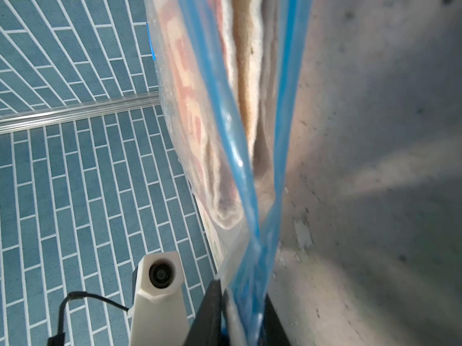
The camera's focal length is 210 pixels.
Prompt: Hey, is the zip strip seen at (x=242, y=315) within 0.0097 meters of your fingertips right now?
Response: no

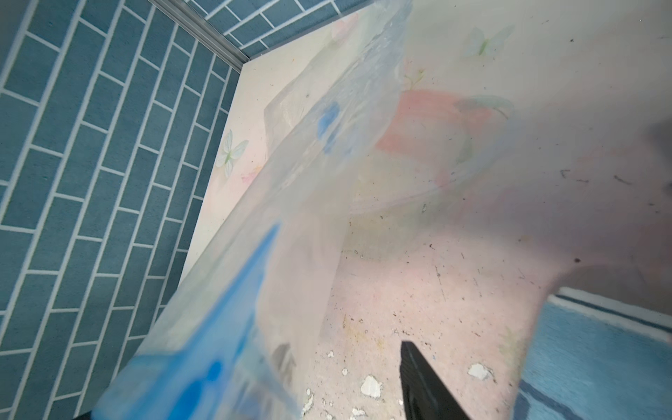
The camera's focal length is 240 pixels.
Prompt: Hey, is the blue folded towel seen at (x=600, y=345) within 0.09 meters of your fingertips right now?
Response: no

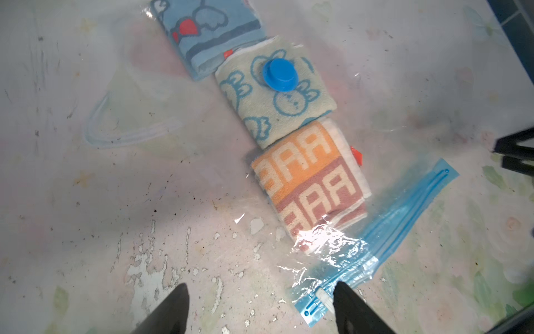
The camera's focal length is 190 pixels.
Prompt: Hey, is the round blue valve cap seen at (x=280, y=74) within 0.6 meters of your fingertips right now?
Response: yes

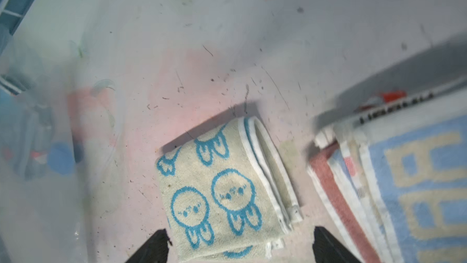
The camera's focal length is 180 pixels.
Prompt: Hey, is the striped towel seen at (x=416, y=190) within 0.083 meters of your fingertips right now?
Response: no

